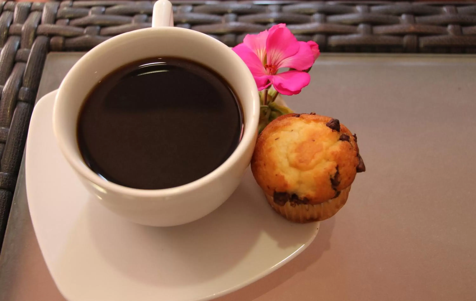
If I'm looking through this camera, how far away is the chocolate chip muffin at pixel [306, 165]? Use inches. Depth: 9.7 in.
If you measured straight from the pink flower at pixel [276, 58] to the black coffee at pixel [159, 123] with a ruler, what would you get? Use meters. Approximately 0.069 m.
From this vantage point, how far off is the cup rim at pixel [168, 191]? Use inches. 8.8 in from the camera.
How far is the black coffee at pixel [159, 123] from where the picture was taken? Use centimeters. Somewhere near 26.9 cm.
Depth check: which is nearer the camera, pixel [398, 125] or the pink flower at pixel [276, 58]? The nearer one is the pink flower at pixel [276, 58].
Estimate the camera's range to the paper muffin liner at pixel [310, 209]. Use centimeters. Somewhere near 25.8 cm.
